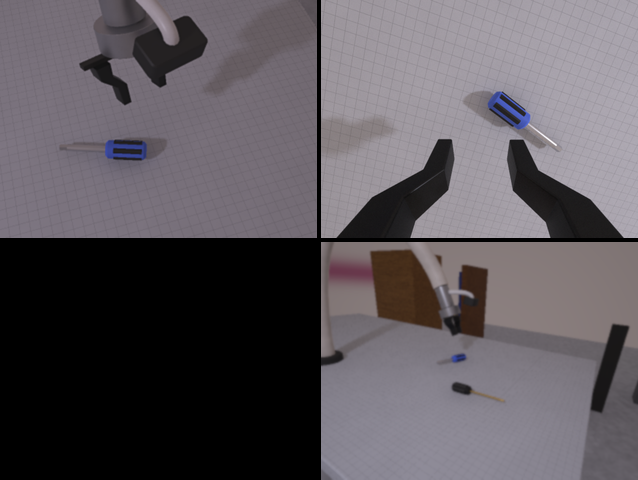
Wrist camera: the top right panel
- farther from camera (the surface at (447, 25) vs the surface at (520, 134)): The surface at (520, 134).
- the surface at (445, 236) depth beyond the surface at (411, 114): 3 cm.
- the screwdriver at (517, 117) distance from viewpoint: 16 cm.
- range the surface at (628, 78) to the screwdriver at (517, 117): 15 cm.
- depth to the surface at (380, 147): 18 cm.
